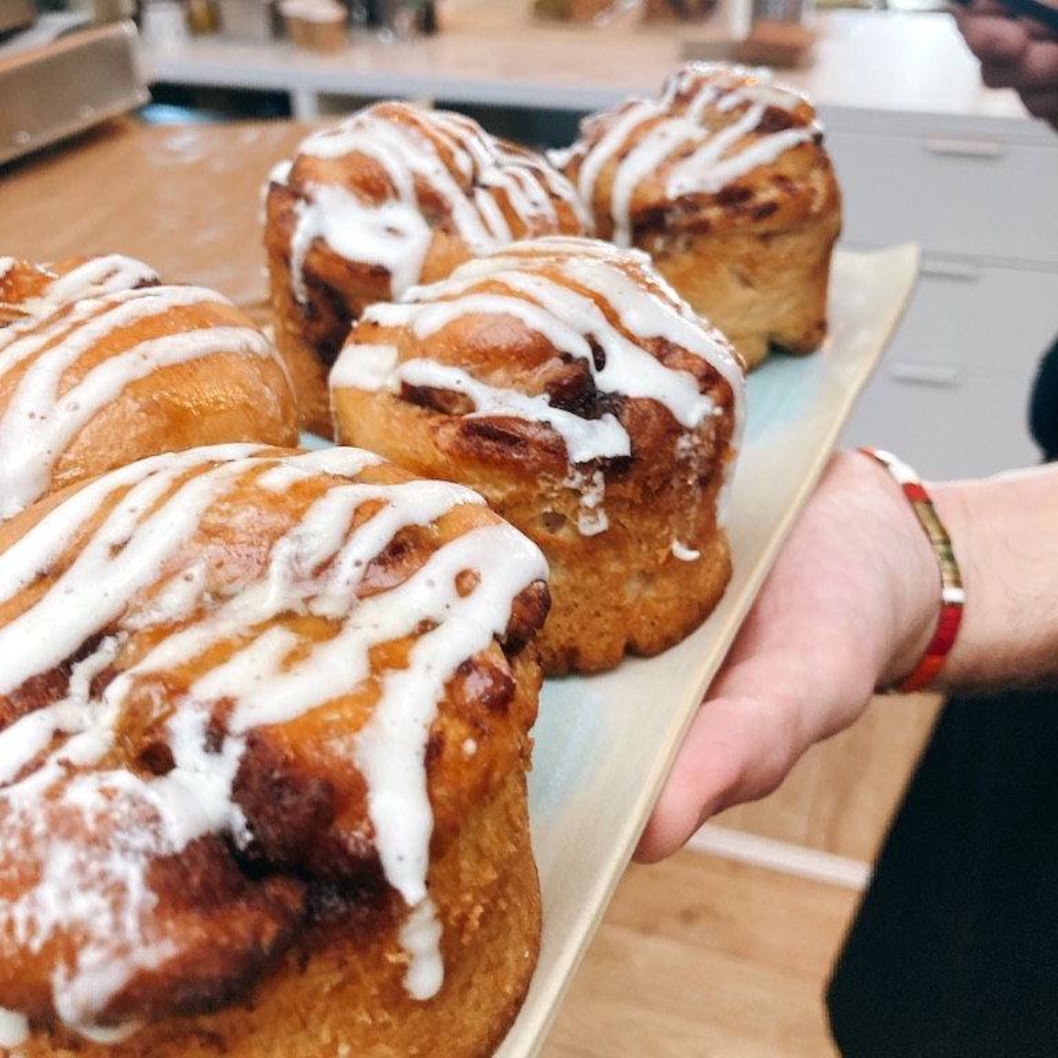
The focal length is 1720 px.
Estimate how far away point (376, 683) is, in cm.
30.4
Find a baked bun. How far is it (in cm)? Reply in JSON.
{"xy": [566, 427], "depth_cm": 37.9}
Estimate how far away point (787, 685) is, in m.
0.397
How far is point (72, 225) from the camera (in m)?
0.673
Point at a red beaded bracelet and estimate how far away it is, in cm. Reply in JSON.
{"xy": [945, 566], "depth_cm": 45.6}
